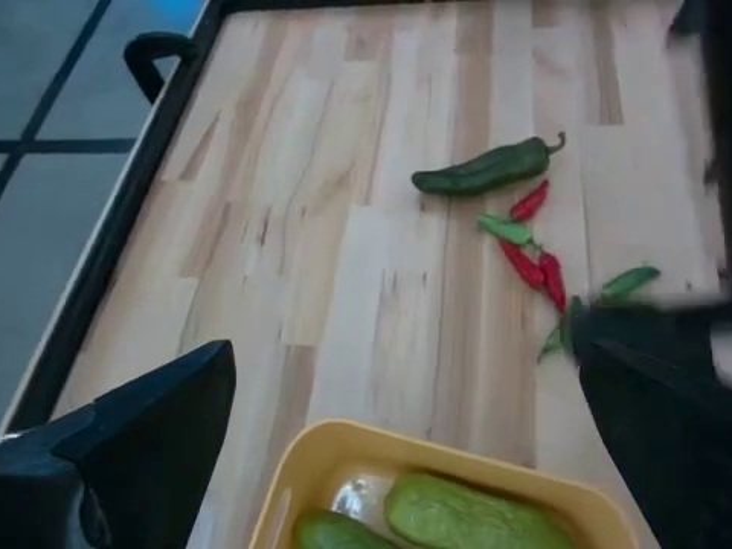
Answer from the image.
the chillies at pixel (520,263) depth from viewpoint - 42.6 cm.
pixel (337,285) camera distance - 45.1 cm.
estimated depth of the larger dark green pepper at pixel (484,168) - 45.8 cm.
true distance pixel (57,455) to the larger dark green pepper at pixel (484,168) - 44.1 cm.
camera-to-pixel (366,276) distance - 45.2 cm.
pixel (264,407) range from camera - 40.4 cm.
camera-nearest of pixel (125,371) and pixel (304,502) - Pixel (304,502).
